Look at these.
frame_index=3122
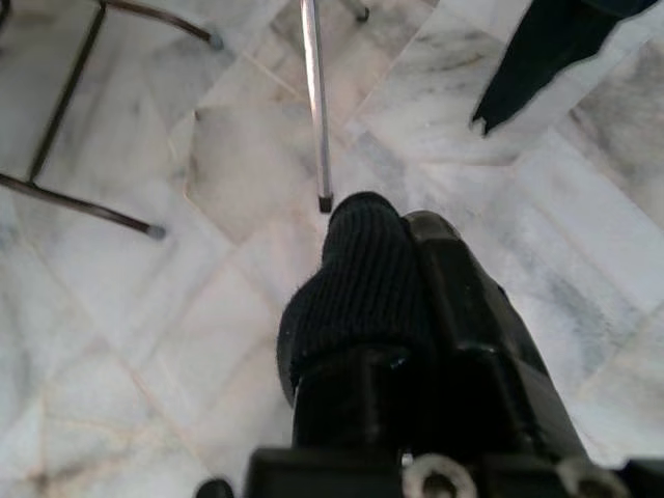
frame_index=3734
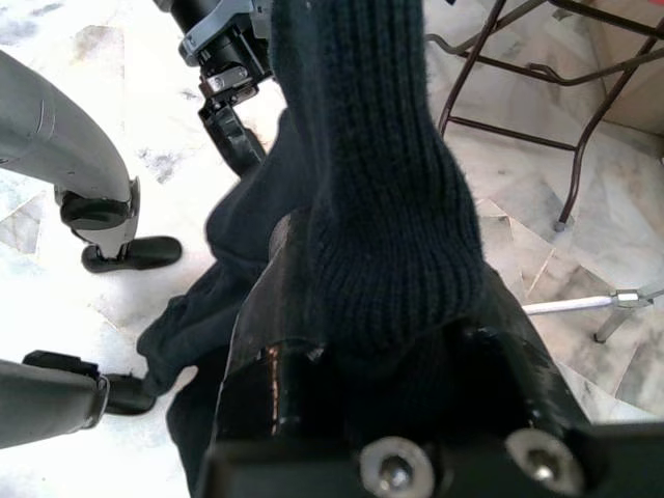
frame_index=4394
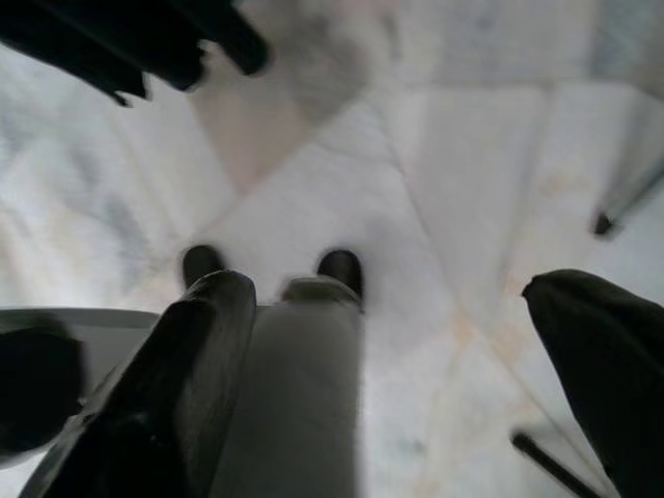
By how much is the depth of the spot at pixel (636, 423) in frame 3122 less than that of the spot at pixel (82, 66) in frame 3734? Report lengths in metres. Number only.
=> 0.435
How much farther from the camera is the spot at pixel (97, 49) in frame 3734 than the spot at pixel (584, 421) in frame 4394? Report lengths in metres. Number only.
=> 0.953
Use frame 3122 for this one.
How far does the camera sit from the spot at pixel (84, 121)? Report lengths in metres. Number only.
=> 0.905
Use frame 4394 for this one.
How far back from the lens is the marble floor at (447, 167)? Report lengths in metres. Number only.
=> 0.567
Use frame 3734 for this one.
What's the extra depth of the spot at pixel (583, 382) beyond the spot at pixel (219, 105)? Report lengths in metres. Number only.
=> 0.731
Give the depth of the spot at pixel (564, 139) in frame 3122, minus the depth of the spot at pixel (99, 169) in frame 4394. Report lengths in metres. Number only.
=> 0.109
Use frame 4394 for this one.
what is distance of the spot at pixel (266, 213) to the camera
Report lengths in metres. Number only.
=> 0.595
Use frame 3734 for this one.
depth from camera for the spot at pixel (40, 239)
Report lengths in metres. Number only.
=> 0.845
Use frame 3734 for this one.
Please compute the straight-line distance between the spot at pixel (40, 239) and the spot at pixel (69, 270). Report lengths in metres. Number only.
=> 0.090
